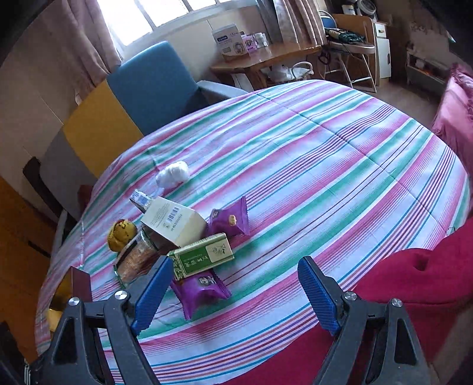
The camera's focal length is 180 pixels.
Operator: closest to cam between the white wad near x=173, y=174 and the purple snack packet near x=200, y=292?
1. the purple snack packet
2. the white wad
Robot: 1
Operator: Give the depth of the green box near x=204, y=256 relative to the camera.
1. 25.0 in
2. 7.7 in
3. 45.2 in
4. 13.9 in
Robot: 2
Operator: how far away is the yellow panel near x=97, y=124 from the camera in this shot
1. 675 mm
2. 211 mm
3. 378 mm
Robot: 1
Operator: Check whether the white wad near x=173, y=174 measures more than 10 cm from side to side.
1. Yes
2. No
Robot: 2
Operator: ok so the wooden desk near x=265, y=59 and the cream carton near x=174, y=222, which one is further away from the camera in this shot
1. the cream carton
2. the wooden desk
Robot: 2
